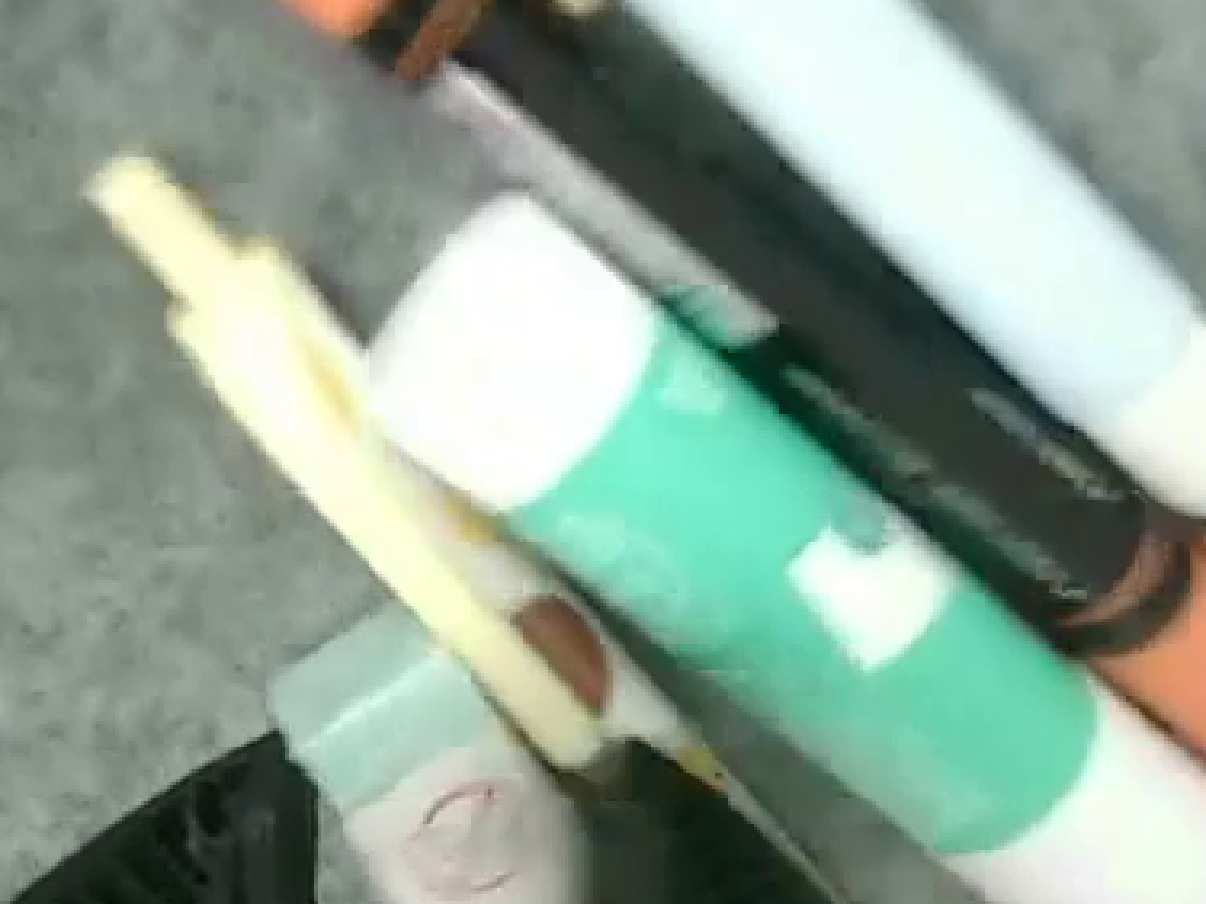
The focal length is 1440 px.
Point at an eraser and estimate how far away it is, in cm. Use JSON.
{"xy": [482, 902], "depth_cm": 11.8}
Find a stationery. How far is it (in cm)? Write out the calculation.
Position in the image: (774, 559)
Edge pixels: (742, 705), (897, 521)
Size in pixels = √((897 − 742)² + (705 − 521)²) = 241 px
Actual size ≈ 1.7 cm
Depth = focal length × actual size / size in pixels = 1440 × 1.7 / 241 = 10.2 cm
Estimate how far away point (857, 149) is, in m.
0.092
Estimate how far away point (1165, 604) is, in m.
0.102
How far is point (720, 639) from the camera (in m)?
0.100
